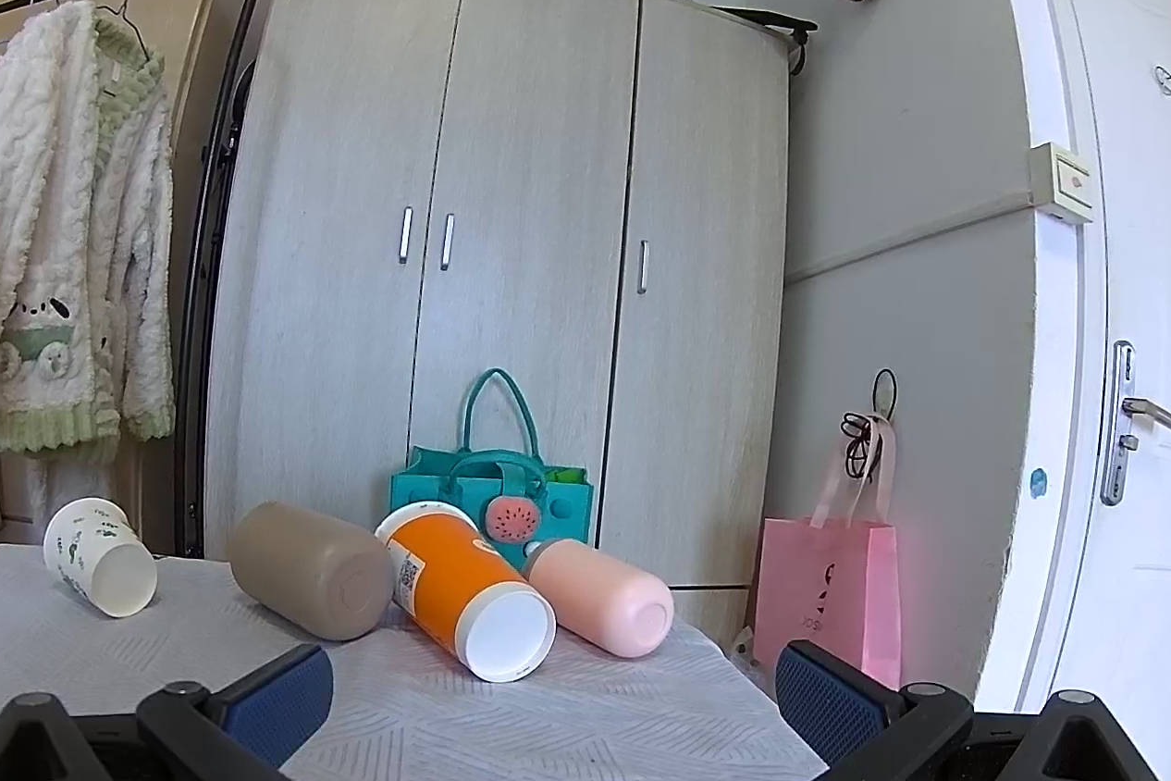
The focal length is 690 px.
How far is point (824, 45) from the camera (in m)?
1.114
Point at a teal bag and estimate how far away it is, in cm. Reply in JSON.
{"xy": [468, 477], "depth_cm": 98.1}
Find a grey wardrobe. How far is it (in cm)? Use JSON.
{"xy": [530, 171], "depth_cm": 111.5}
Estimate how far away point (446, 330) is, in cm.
112.2
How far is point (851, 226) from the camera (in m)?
1.077
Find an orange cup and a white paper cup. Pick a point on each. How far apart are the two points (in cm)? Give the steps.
Orange cup: pixel (458, 589), depth ≈ 39.1 cm
White paper cup: pixel (92, 548), depth ≈ 37.2 cm
Gap across the image ≈ 24.2 cm
Depth gap = 39.1 - 37.2 = 1.9 cm
Distance = √(gap across the image² + depth gap²) = √(24.2² + 1.9²) = 24.3 cm
